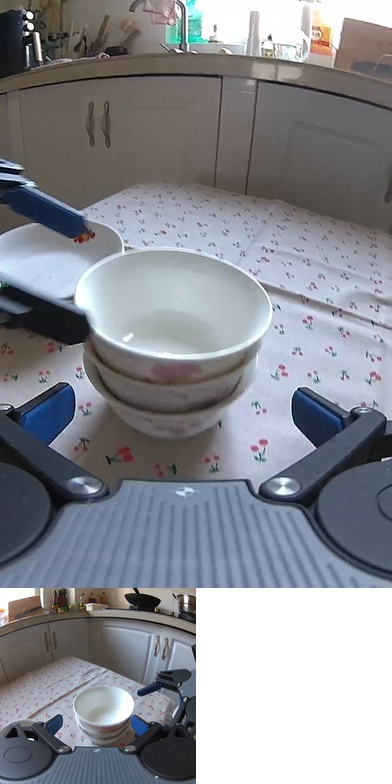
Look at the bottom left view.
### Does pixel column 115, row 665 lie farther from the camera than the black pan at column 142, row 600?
Yep

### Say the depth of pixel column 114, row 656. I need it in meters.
0.903 m

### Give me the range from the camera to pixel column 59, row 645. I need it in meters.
0.789 m

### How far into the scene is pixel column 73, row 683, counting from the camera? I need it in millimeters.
423 mm

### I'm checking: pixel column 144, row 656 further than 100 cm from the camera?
Nope

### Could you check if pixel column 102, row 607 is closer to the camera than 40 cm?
Nope

